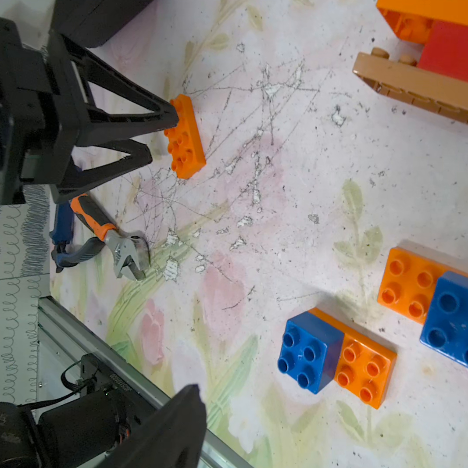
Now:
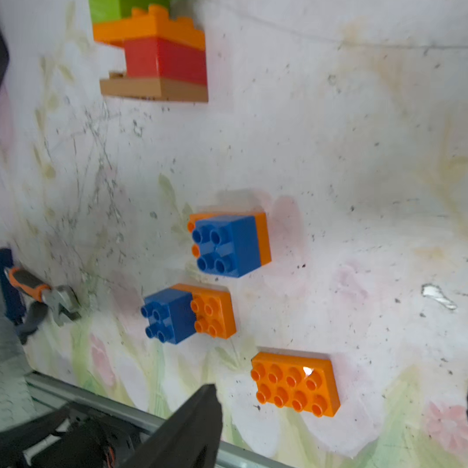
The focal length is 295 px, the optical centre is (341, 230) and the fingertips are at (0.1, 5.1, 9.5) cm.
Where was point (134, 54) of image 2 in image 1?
[443, 43]
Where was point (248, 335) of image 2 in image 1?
[403, 413]
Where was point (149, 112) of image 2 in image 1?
[368, 104]
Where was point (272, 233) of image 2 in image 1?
out of view
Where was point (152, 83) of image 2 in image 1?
[461, 88]
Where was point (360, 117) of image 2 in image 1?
out of view
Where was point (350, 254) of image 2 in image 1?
out of view
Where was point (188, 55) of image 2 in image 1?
out of view
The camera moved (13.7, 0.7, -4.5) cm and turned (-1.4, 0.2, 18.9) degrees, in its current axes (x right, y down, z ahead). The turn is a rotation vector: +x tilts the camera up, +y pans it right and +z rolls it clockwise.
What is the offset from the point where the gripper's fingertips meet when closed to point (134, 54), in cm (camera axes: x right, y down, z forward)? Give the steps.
Same point in image 1: (443, 43)
Lens distortion: small
Corrected for the turn = (443, 43) rotated by (1.4, -0.2, -18.9) degrees = (375, 10)
Disparity in x = 375 - 134 = 241 px
Pixels from centre = 375 - 341 = 34 px
Depth = (focal length * move right - pixels from centre * move ahead) / disparity = (295 * 13.7 - 34 * (-4.5)) / 241 = (4041.5 - (-153)) / 241 = 4194.5 / 241 = 17.4 cm
Right of the camera ~ -12.2 cm
Down from the camera ~ -9.7 cm
Offset = (right, down, depth) - fingertips = (-12.2, -9.7, 17.4) - (0.1, 5.1, 9.5) = (-12.3, -14.8, 7.9) cm
Between the fingers? no
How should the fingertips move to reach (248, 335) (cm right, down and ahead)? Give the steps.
Same point in image 1: (403, 413)
Lens distortion: small
Corrected for the turn = (403, 413) rotated by (1.4, -0.2, -18.9) degrees = (455, 374)
Disparity in x = 455 - 248 = 207 px
Pixels from centre = 455 - 341 = 114 px
Depth = (focal length * move right - pixels from centre * move ahead) / disparity = (295 * 13.7 - 114 * (-4.5)) / 207 = (4041.5 - (-513)) / 207 = 4554.5 / 207 = 22.0 cm
Right of the camera ~ -6.9 cm
Down from the camera ~ 7.3 cm
Offset = (right, down, depth) - fingertips = (-6.9, 7.3, 22.0) - (0.1, 5.1, 9.5) = (-7.0, 2.2, 12.5) cm
Between the fingers? no
